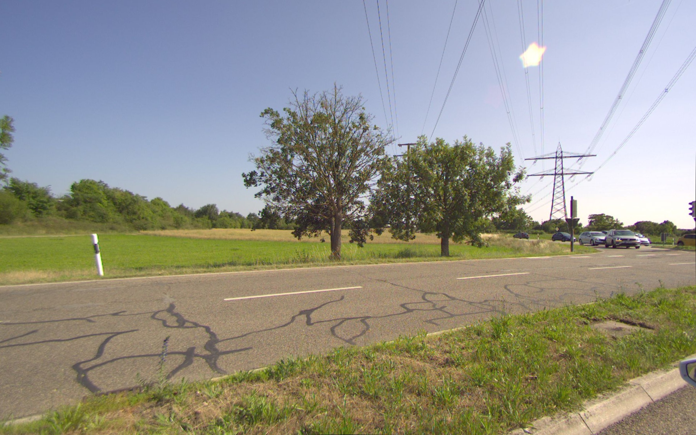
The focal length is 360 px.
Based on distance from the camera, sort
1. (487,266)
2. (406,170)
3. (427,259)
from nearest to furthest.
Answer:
(487,266) → (427,259) → (406,170)

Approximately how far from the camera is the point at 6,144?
32.4ft

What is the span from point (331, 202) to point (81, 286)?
876 cm

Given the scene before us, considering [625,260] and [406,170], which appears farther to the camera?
[406,170]

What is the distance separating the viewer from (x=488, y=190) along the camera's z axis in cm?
1717

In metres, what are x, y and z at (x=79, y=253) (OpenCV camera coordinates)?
(-15.10, 1.79, 19.87)

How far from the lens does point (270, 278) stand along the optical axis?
8.80 metres

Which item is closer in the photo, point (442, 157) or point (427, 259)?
point (427, 259)

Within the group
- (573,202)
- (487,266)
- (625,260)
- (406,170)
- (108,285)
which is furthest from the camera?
(573,202)

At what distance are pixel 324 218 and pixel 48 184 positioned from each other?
64.8m

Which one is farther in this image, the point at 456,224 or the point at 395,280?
the point at 456,224

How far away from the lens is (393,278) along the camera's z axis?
875 centimetres

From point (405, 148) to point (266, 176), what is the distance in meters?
8.21

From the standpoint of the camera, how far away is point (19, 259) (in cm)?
1656

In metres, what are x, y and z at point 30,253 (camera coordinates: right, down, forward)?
(-17.43, 1.75, 19.44)

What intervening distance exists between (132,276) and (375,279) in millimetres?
5857

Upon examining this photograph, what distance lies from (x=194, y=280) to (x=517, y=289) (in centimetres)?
711

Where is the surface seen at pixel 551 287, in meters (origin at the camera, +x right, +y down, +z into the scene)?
(4.52, 1.45, 8.04)

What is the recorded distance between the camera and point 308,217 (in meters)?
16.4

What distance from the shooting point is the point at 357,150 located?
15008mm

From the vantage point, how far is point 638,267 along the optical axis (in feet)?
39.7

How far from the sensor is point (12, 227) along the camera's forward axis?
147 feet

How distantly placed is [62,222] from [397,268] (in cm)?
6369
